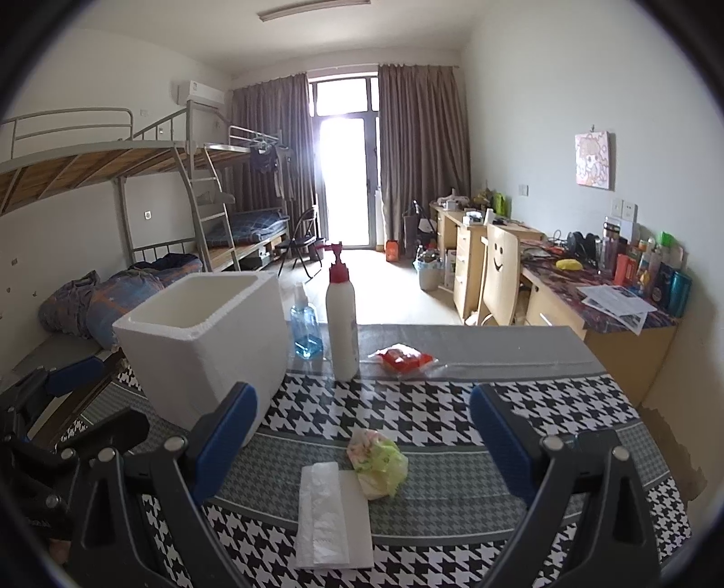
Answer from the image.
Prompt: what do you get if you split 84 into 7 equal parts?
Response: each part is 12.

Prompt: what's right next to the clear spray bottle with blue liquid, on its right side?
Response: a white bottle with a red pump

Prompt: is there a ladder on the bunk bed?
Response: yes, a metal ladder leads up to the top bunk.

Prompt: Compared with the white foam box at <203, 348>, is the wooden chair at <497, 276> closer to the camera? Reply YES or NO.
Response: NO.

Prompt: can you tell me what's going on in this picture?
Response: it's a dorm-like room with metal bunk beds, desks along the right wall and a bright glass door at the back, seen over a table with a white box, bottles and a crumpled wrapper, with dark gripper arms in front.

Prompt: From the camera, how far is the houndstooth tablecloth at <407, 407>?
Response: In camera coordinates, the houndstooth tablecloth at <407, 407> has a depth of 34.0 cm.

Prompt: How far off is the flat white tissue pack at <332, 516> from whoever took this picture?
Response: The camera is separated from the flat white tissue pack at <332, 516> by 19.7 cm.

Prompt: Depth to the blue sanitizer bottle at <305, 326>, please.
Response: The range from the camera to the blue sanitizer bottle at <305, 326> is 43.4 cm.

